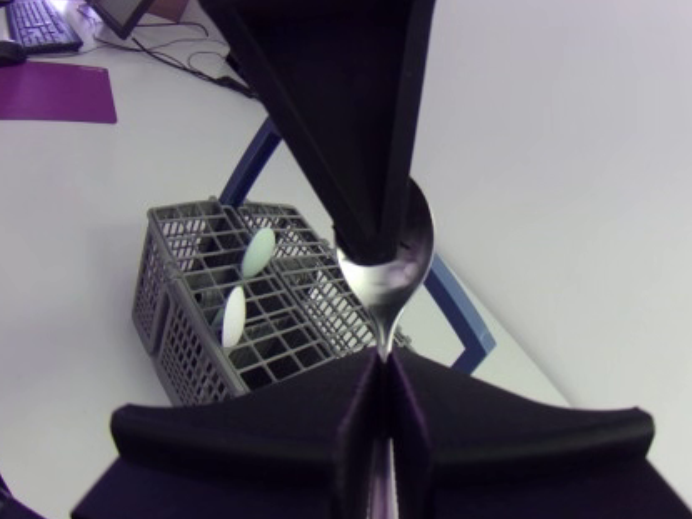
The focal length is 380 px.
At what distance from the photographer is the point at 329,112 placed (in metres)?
0.082

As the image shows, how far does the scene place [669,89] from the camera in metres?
0.426

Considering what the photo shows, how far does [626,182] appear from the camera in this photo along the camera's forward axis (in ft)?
1.678

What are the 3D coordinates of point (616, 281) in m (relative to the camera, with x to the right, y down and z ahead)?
(0.467, 0.040, 0.539)

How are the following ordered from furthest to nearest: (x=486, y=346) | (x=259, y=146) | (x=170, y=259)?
(x=259, y=146)
(x=170, y=259)
(x=486, y=346)

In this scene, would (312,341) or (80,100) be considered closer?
(312,341)

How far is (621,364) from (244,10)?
2.426 ft

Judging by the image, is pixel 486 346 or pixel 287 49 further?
pixel 486 346

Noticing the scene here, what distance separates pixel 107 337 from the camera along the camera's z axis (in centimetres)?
27.7

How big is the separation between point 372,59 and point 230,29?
0.105 feet

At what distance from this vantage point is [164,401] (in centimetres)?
27.0

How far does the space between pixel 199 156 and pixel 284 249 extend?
0.357 m

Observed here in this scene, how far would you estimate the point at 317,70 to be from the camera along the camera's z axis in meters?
0.077

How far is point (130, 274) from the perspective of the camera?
0.339 metres

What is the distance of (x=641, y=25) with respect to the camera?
433 mm

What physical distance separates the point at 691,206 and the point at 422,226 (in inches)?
25.38

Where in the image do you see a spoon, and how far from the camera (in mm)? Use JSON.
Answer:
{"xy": [401, 262], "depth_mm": 106}

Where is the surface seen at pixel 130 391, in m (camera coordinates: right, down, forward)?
(-0.176, 0.105, 0.258)
